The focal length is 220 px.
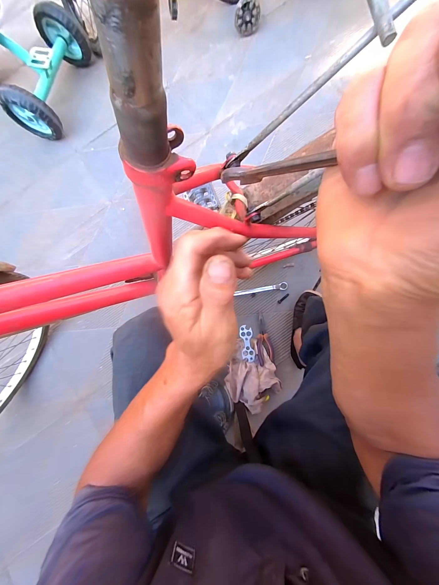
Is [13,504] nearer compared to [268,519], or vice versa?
[268,519]

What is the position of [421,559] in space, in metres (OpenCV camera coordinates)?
(0.145, 0.192, 0.161)

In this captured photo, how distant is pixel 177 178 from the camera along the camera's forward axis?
0.485 feet

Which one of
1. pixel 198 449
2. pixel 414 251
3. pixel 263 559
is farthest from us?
pixel 198 449

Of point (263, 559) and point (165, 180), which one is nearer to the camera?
point (165, 180)

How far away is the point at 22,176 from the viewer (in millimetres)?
1054

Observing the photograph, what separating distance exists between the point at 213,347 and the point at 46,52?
4.326 feet

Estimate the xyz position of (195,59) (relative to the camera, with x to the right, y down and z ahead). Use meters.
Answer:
(-0.105, -1.003, 0.967)

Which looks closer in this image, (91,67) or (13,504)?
(13,504)

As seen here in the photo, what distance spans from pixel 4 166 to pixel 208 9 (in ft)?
3.687

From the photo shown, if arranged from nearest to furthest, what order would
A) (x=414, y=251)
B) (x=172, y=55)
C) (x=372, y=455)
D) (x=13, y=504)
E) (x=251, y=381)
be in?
(x=414, y=251) < (x=372, y=455) < (x=251, y=381) < (x=13, y=504) < (x=172, y=55)

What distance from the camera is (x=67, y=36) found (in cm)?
89.2

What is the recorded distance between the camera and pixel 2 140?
1033mm

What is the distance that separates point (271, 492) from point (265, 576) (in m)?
0.105

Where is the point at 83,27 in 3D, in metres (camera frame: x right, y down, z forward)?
(-0.559, -1.086, 0.920)

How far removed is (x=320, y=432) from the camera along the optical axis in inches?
13.37

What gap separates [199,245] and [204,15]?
139.9 centimetres

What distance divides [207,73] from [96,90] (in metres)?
0.518

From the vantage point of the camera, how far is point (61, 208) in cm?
99.8

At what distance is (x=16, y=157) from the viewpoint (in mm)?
1039

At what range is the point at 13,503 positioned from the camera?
831mm

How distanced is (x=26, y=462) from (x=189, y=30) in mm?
1854

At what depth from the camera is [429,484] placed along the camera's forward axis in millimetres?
180
